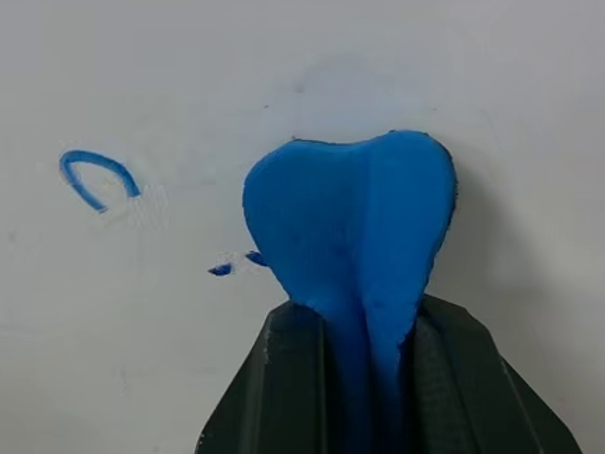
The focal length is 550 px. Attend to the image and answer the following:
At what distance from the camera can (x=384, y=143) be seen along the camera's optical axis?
0.296ft

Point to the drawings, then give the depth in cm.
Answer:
(98, 177), 10.6 cm

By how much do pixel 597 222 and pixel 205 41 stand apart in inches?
3.09

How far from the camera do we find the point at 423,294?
0.09m

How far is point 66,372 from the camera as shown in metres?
0.12

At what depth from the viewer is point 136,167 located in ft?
0.35

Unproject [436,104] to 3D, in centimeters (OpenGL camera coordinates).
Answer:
(2.3, 2.1, -9.7)

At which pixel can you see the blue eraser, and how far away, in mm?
(356,230), 89 mm

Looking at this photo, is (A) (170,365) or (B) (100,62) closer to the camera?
(B) (100,62)

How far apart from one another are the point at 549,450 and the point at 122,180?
8.5 cm

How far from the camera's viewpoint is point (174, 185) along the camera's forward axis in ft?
0.35

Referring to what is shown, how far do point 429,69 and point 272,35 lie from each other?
27 millimetres

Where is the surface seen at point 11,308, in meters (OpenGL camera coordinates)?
(-0.064, -0.018, -0.119)

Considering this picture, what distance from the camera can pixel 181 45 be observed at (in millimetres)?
96

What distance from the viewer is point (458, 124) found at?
3.87 inches

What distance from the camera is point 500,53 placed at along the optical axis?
93mm

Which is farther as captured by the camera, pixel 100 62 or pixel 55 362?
pixel 55 362

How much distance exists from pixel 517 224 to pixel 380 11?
0.152ft
